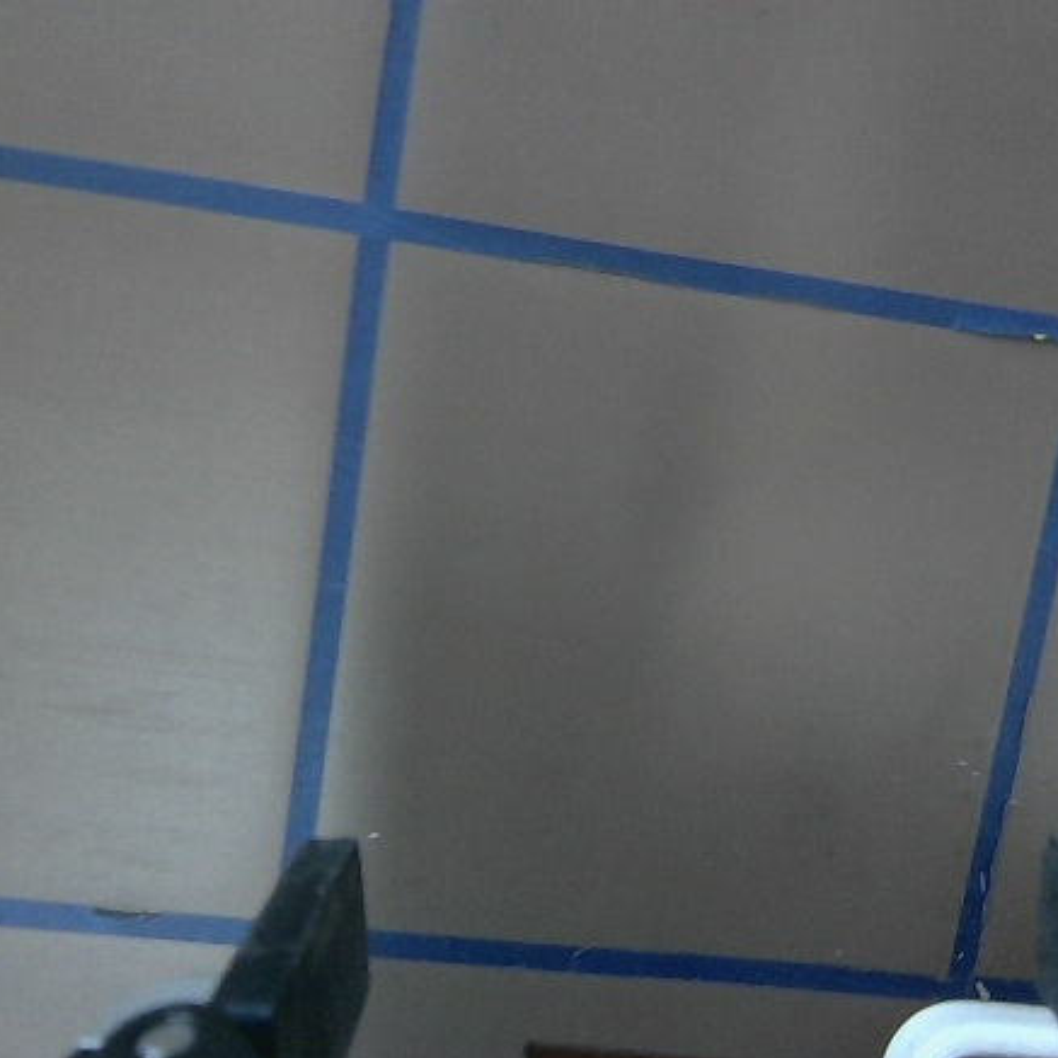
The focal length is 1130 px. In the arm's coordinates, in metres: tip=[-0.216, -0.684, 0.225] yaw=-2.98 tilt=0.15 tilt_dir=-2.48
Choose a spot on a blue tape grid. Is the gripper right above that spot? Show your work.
Blue tape grid: at (371, 219)
Where the gripper would land: (584, 603)
Error right in the image ≈ -0.065 m
Error up in the image ≈ 0.125 m
Image right, in the arm's axes = (cos(yaw), sin(yaw)) = (cos(-2.98), sin(-2.98)) = (-0.987, -0.161)
Image up, in the arm's axes = (-sin(yaw), cos(yaw)) = (0.161, -0.987)
Move = error right · image right + error up · image up = -0.065 · (-0.987, -0.161) + 0.125 · (0.161, -0.987) = (0.084, -0.113) m
New position = tip + move = (-0.216, -0.684) + (0.084, -0.113) = (-0.132, -0.797) m
Distance to move = √(0.084² + (-0.113)²) = 0.141 m
Lined up (within 0.02 m)? 0.141 ≥ 0.02, so no
